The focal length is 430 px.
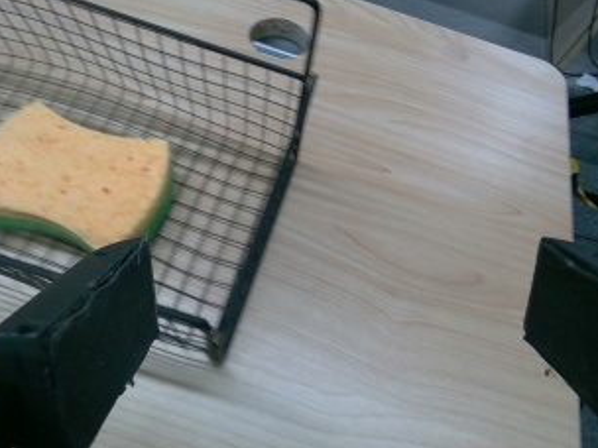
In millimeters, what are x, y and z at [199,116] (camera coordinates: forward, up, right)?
(297, 74, -69)

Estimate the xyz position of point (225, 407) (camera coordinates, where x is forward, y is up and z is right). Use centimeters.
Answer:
(21.4, -9.2, -3.7)

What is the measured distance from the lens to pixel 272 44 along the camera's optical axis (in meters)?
0.359

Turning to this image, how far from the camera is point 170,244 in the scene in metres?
0.250

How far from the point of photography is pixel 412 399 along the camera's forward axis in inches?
8.93

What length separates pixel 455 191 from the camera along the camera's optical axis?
298 millimetres

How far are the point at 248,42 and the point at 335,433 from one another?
0.945ft

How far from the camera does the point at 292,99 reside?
317 millimetres

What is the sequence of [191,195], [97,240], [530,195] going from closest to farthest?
[97,240], [191,195], [530,195]

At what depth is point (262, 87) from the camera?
12.58 inches

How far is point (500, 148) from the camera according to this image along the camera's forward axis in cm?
32.4

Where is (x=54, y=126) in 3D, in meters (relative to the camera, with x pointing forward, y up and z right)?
(0.244, 0.055, -0.139)

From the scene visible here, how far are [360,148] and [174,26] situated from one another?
180mm

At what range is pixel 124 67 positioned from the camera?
309 millimetres

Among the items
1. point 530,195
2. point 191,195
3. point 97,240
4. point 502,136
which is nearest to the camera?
point 97,240

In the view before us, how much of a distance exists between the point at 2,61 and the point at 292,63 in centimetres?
20.4

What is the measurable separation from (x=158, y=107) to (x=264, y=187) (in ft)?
0.315

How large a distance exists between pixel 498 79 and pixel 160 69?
0.276m

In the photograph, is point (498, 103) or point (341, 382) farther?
point (498, 103)

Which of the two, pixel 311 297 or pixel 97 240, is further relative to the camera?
pixel 311 297

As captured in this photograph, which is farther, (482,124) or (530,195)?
(482,124)

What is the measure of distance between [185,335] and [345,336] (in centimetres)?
8.7

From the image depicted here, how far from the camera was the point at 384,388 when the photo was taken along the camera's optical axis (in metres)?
0.228
